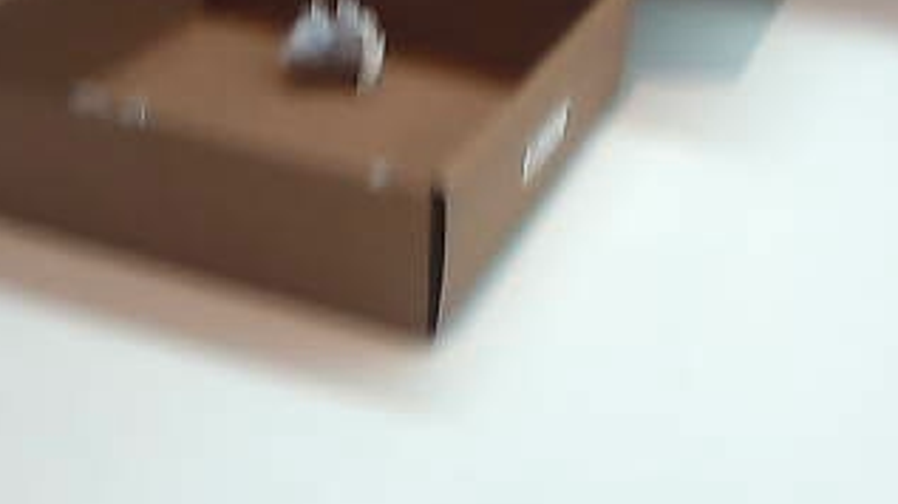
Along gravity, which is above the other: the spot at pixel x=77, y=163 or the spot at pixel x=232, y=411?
the spot at pixel x=77, y=163
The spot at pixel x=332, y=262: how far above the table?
25 millimeters
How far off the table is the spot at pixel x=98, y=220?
15 millimeters
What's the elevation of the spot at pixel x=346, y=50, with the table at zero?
17 millimeters
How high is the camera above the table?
277 millimeters
